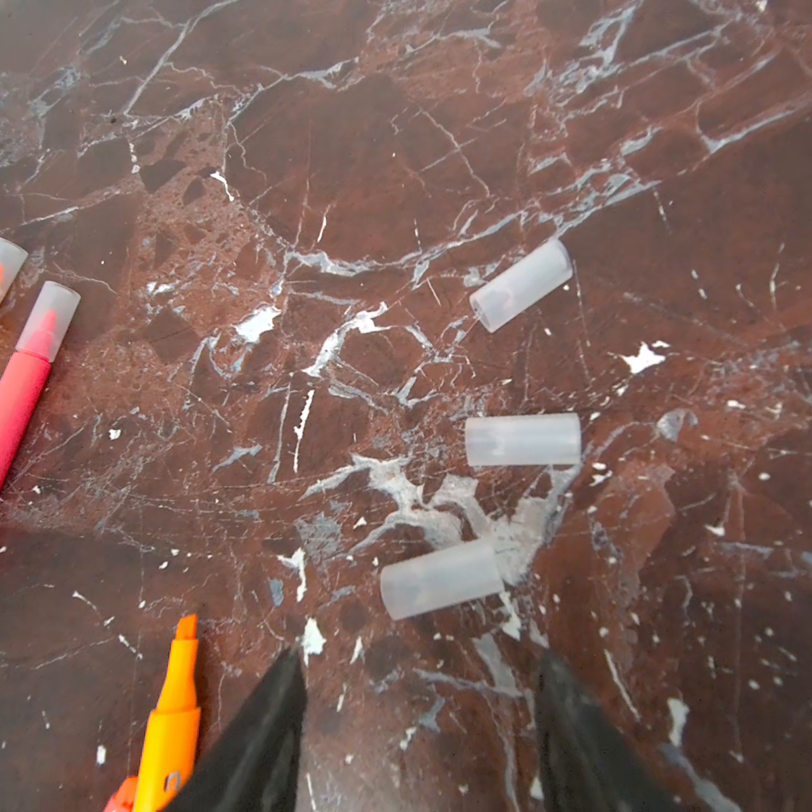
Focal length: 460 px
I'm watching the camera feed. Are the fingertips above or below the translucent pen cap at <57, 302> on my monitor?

Below.

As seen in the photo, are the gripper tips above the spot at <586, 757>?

Yes.

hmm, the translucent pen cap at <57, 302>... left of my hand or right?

Left.

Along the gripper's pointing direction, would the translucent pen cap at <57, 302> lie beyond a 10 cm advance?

Yes.

